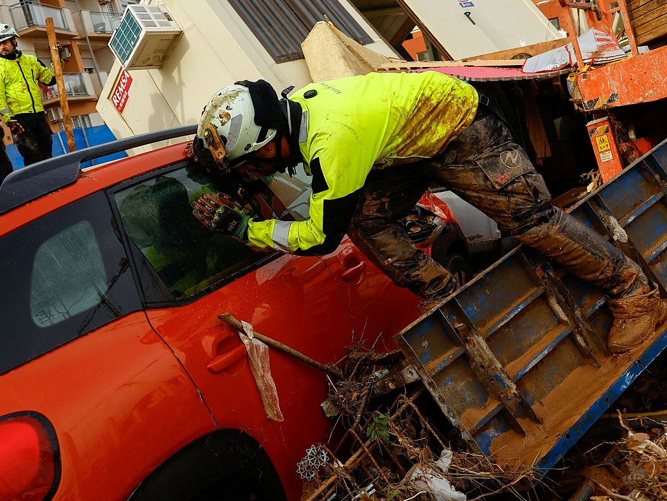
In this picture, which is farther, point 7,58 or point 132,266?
point 7,58

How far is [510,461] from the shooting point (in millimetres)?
2836

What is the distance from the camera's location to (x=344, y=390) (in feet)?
9.68

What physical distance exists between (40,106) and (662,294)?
642 cm

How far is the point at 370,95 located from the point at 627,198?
194 centimetres

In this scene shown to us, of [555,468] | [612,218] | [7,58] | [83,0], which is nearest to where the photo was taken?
[555,468]

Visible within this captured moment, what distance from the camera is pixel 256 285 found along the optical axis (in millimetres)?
2857

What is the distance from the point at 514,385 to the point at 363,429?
28.1 inches

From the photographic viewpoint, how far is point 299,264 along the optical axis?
3086 mm

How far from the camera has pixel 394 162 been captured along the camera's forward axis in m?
3.16

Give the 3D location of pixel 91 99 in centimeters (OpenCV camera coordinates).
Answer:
(-1223, -760, 3239)

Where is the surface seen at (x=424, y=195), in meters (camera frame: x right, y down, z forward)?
(0.60, -0.36, 4.37)

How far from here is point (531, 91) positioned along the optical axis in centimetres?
603

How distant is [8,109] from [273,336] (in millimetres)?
5720

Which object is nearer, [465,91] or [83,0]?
[465,91]

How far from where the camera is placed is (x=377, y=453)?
295 centimetres

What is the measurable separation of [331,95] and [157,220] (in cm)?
95

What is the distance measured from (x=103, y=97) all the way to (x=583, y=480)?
8714 millimetres

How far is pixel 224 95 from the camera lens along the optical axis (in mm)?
2830

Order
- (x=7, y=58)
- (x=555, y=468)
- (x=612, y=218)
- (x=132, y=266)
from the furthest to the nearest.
(x=7, y=58), (x=612, y=218), (x=555, y=468), (x=132, y=266)

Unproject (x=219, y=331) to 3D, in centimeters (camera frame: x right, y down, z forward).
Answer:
(-45, 32, 256)

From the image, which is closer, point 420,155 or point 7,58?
point 420,155

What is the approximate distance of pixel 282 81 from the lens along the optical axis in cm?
723
